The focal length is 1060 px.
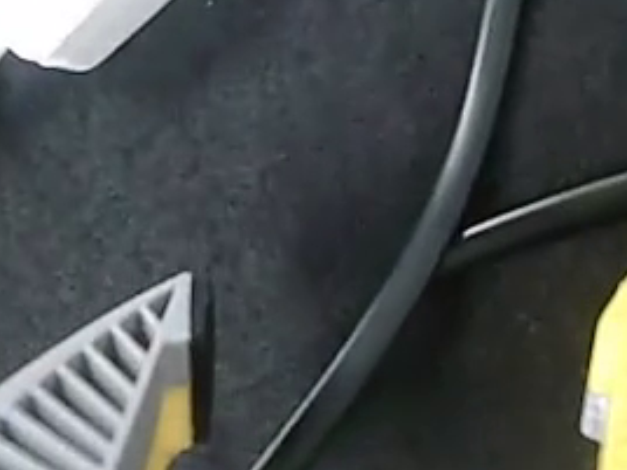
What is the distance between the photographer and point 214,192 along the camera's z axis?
143 mm

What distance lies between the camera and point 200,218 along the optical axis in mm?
144

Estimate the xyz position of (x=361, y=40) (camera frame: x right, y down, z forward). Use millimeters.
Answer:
(6, -25, 138)

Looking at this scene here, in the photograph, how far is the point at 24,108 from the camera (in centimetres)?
15.0

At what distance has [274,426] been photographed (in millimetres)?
141

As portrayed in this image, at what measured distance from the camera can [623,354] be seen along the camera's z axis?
113 mm

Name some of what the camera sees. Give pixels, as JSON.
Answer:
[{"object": "black cable", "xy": [469, 129]}]

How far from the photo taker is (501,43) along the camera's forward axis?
0.131 m

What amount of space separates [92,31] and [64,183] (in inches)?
1.05

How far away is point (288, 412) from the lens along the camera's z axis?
141mm

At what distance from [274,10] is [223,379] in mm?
50

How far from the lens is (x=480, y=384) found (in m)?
0.135

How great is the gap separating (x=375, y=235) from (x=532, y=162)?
0.071 ft

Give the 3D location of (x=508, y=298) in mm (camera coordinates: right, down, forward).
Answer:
(24, 8, 134)
